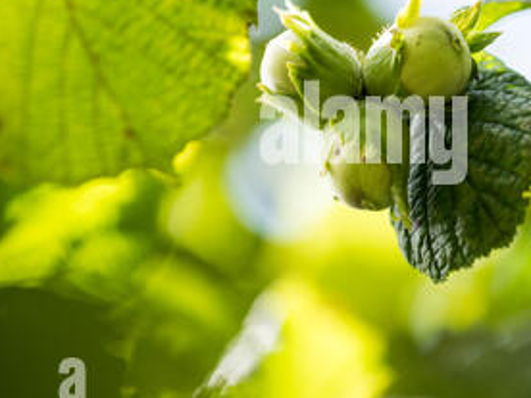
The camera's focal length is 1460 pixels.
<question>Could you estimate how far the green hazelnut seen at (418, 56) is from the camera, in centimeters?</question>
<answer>28.7 centimeters</answer>
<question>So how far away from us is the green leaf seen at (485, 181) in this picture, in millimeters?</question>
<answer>290 millimeters</answer>
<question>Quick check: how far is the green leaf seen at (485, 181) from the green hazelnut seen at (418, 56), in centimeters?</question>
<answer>2.8 centimeters</answer>
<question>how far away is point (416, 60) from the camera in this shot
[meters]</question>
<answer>0.288 meters</answer>
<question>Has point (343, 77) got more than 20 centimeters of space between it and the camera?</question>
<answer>Yes</answer>
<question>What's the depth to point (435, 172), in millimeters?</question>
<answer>296 millimeters</answer>
